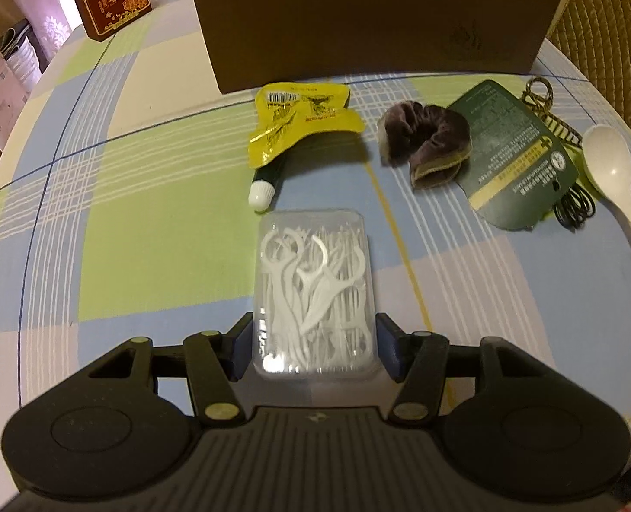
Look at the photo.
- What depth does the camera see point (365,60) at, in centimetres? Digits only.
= 25
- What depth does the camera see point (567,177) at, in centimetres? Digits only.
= 18
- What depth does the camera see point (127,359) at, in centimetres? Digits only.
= 8
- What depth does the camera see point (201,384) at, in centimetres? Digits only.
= 7
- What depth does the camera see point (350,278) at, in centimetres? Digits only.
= 15
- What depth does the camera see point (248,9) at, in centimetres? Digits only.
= 18
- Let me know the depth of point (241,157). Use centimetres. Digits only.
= 22
